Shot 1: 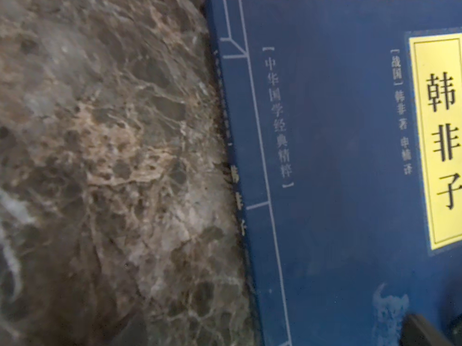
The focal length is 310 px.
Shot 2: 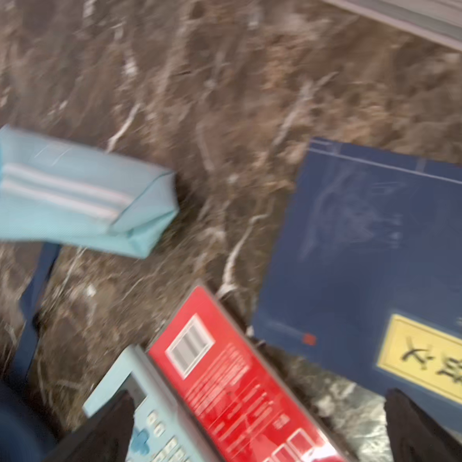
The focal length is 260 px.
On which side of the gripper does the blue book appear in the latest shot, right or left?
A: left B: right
B: right
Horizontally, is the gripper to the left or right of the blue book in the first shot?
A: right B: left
B: left
